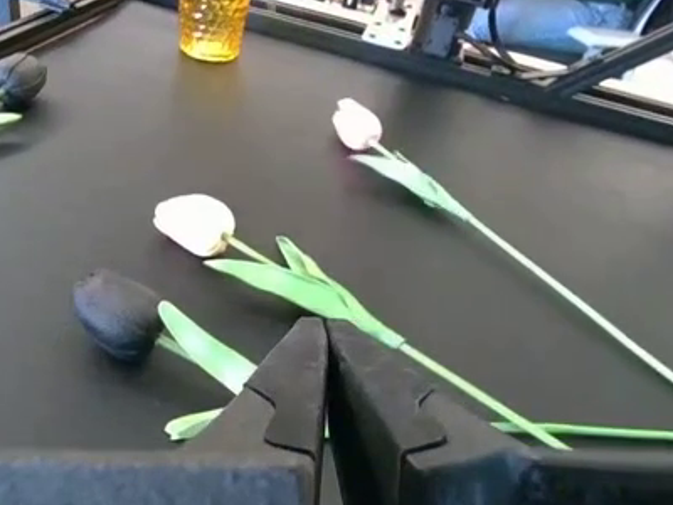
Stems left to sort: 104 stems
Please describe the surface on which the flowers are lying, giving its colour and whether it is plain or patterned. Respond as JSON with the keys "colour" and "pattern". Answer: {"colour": "dark grey", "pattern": "plain"}
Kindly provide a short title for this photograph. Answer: Tulips Before a Robotic Gripper
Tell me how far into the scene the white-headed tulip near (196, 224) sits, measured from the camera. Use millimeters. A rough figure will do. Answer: 307
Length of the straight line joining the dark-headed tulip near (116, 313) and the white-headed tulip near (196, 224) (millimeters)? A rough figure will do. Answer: 86
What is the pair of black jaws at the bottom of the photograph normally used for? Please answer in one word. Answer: Gripping
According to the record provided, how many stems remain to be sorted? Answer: There are 104 stems left to sort.
